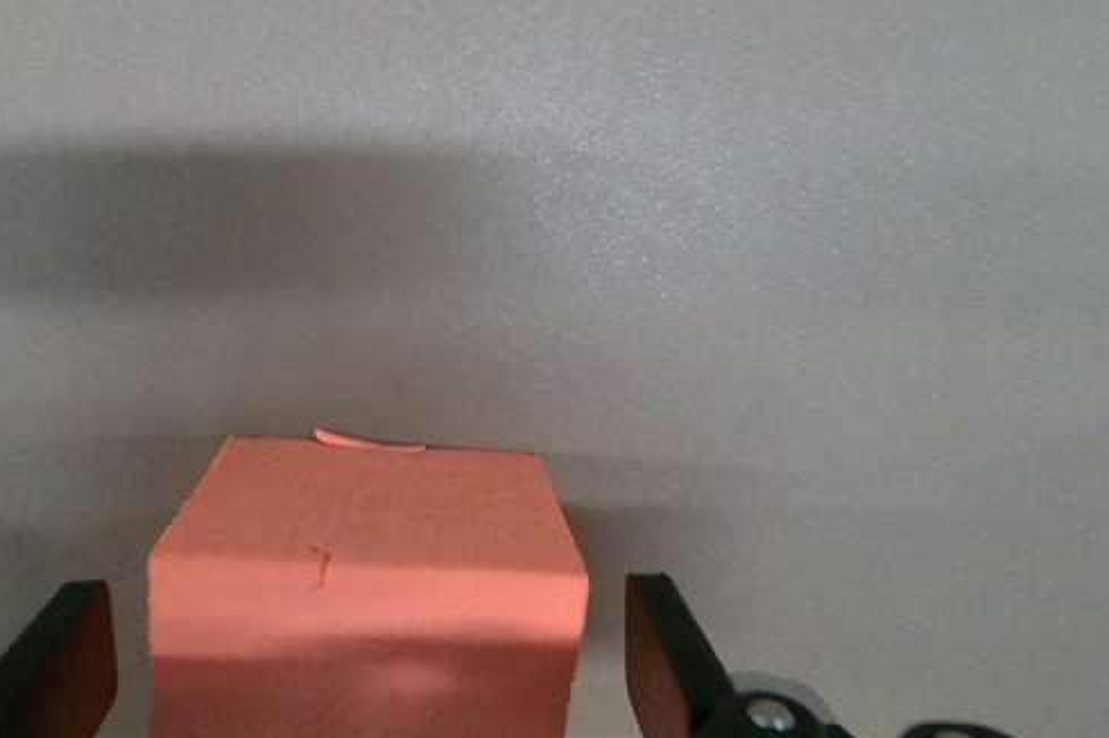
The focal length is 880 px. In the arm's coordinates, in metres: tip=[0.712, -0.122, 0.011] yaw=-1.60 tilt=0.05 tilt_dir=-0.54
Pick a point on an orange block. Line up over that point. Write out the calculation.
Orange block: pixel (363, 641)
Spot straight below the gripper: (373, 612)
Gap right in the picture ≈ 0.000 m
Gap up in the picture ≈ 0.014 m (measured parallel to the ground, though from here the point appears below the landing spot)
Picture right, in the arm's axes = (cos(yaw), sin(yaw)) = (cos(-1.60), sin(-1.60)) = (-0.029, -1.000)
Picture up, in the arm's axes = (-sin(yaw), cos(yaw)) = (1.000, -0.029)
Move = gap right × picture right + gap up × picture up = 0.000 × (-0.029, -1.000) + 0.014 × (1.000, -0.029) = (0.014, 0.000) m
Target = tip + move = (0.712, -0.122) + (0.014, 0.000) = (0.726, -0.122) m
Length of the move = √(0.014² + 0.000²) = 0.014 m
Lined up before moving (within 0.02 m)? 0.014 < 0.02, so yes
